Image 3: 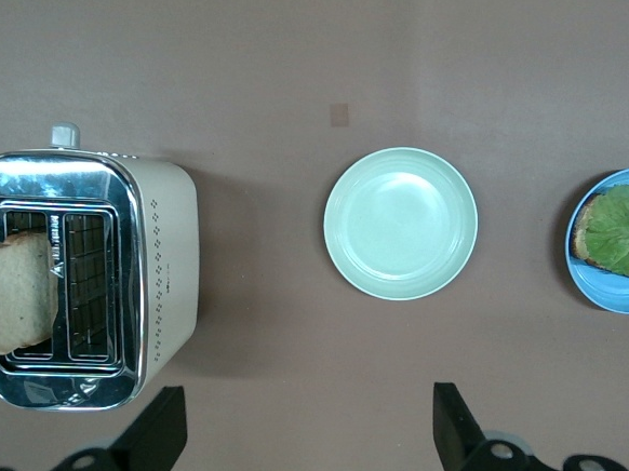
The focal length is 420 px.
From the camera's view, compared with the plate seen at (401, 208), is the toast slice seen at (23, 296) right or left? left
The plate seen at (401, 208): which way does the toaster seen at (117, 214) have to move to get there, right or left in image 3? right
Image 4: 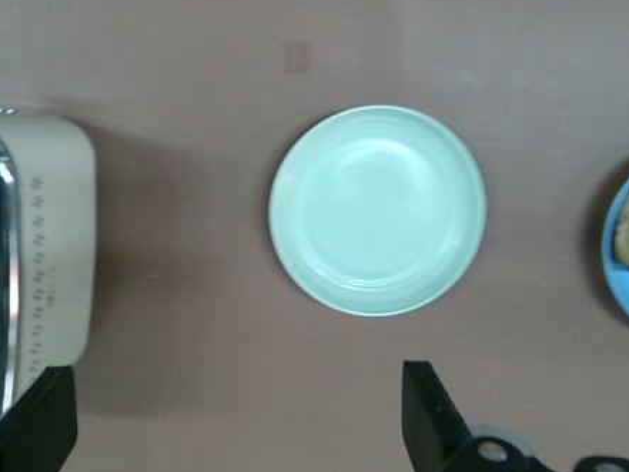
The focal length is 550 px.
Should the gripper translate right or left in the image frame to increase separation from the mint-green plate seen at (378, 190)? left
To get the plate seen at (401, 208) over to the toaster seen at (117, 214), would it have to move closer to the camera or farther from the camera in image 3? closer
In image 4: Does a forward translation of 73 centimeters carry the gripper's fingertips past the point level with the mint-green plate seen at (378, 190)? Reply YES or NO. YES
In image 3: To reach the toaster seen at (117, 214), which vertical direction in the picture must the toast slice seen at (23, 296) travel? up
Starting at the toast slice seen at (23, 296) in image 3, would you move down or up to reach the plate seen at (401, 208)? up
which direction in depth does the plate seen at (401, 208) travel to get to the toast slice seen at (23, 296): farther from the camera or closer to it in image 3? closer
